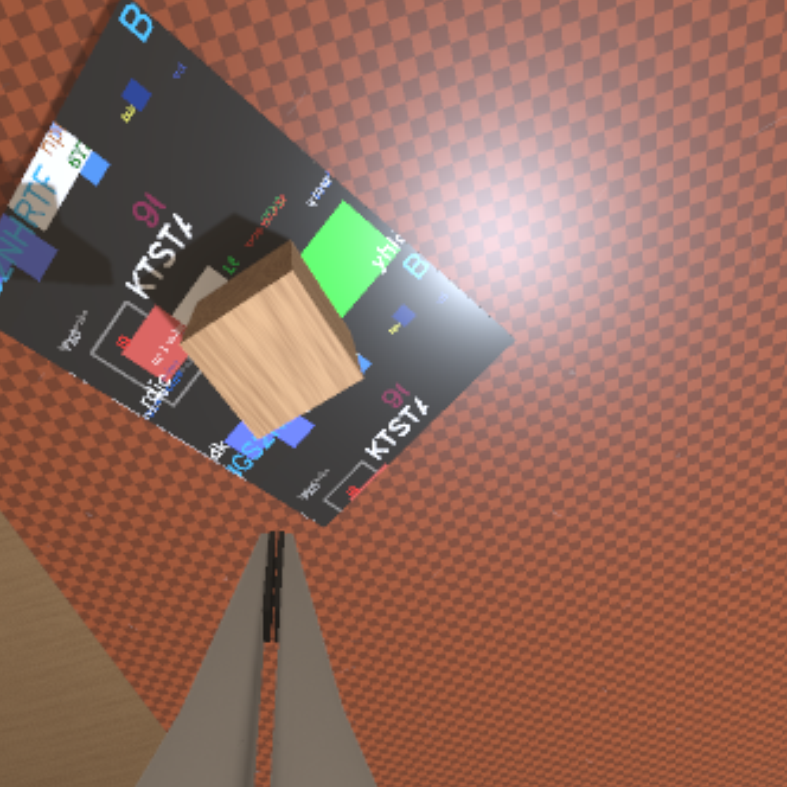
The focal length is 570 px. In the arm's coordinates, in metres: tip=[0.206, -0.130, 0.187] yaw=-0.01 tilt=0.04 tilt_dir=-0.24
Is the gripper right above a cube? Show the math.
Cube: pixel (271, 342)
Going straight down, the gripper lands at: (279, 379)
Offset right in the image: about -0.003 m
Offset up in the image: about 0.018 m
Image right, in the arm's axes = (cos(yaw), sin(yaw)) = (cos(-0.01), sin(-0.01)) = (1.000, -0.010)
Image up, in the arm's axes = (-sin(yaw), cos(yaw)) = (0.010, 1.000)
Move = offset right * image right + offset up * image up = -0.003 * (1.000, -0.010) + 0.018 * (0.010, 1.000) = (-0.003, 0.018) m
Goal = tip + move = (0.206, -0.130) + (-0.003, 0.018) = (0.203, -0.112) m
Length of the move = sqrt((-0.003)^2 + 0.018^2) = 0.018 m
Lined up (within 0.02 m)? 0.018 < 0.02, so yes
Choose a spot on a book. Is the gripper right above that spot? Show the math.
Book: pixel (183, 224)
Going straight down, the gripper lands at: (279, 379)
Offset right in the image: about -0.047 m
Offset up in the image: about 0.057 m
Image right, in the arm's axes = (cos(yaw), sin(yaw)) = (cos(-0.01), sin(-0.01)) = (1.000, -0.010)
Image up, in the arm's axes = (-sin(yaw), cos(yaw)) = (0.010, 1.000)
Move = offset right * image right + offset up * image up = -0.047 * (1.000, -0.010) + 0.057 * (0.010, 1.000) = (-0.046, 0.057) m
Goal = tip + move = (0.206, -0.130) + (-0.046, 0.057) = (0.160, -0.073) m
Length of the move = sqrt((-0.046)^2 + 0.057^2) = 0.073 m
Lined up (within 0.02 m)? 0.073 >= 0.02, so no
